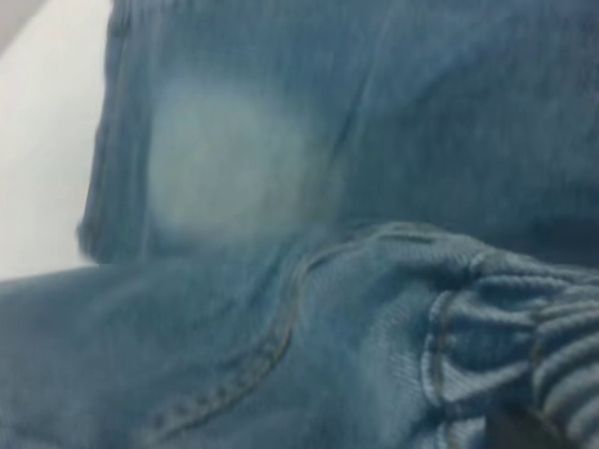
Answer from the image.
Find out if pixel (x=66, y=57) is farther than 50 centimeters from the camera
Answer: Yes
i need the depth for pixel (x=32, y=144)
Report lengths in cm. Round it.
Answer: Approximately 66 centimeters.
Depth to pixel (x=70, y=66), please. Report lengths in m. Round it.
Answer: 0.61 meters, roughly.
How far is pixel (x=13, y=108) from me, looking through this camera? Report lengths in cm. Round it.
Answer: Around 70 centimeters.
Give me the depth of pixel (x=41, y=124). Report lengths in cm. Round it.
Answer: Roughly 65 centimeters.
